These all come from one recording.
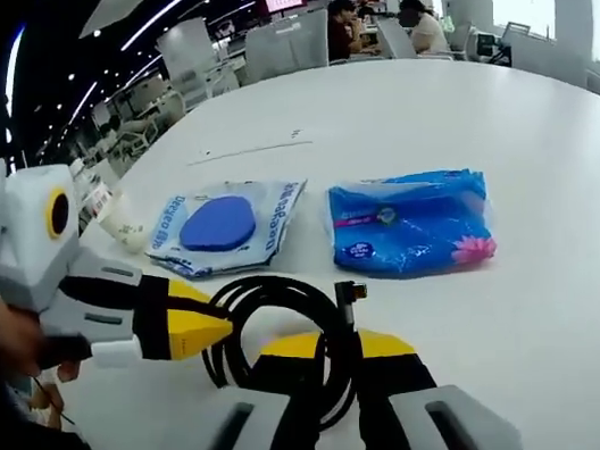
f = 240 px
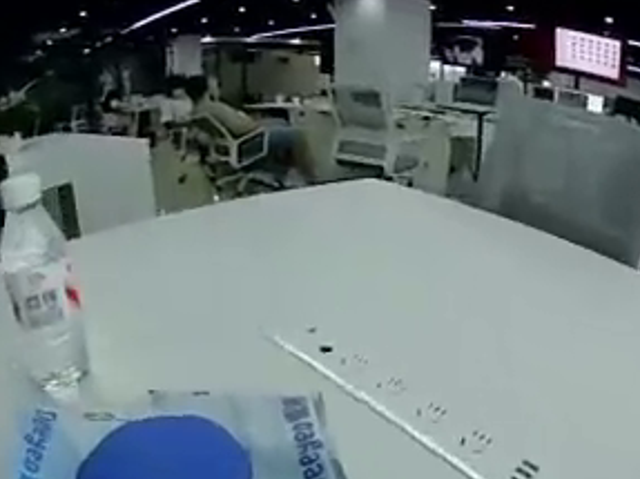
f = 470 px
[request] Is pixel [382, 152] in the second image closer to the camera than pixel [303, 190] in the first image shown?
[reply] No
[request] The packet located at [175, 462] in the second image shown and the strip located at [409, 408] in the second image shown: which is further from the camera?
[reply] The strip
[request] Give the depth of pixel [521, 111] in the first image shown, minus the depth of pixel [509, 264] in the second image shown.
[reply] -37.7cm
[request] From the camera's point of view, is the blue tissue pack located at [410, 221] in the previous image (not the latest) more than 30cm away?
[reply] No
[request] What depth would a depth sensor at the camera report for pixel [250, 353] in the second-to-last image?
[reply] About 17.6cm
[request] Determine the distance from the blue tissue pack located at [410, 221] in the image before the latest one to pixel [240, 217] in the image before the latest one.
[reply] About 18.7cm
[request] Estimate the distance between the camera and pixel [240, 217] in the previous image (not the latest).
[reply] About 27.8cm
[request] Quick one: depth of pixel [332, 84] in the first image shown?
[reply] About 58.5cm
